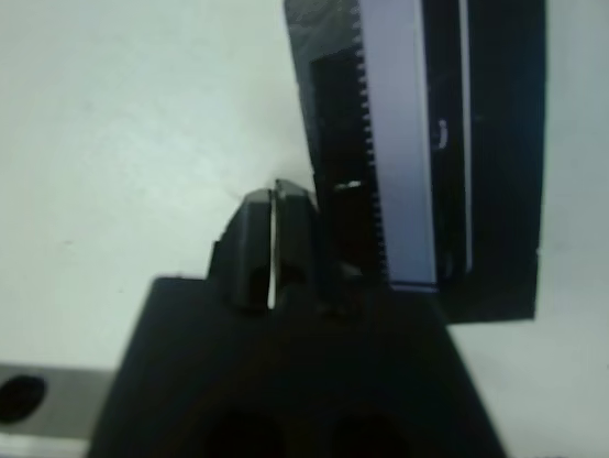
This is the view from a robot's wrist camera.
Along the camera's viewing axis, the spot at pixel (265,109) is 0.11 m out.
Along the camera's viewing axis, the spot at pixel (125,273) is 0.15 m out.
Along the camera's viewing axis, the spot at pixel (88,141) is 0.13 m out.
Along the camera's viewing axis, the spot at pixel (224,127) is 0.12 m out.
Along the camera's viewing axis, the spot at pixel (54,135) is 0.13 m out.
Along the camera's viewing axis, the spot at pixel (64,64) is 0.12 m out.
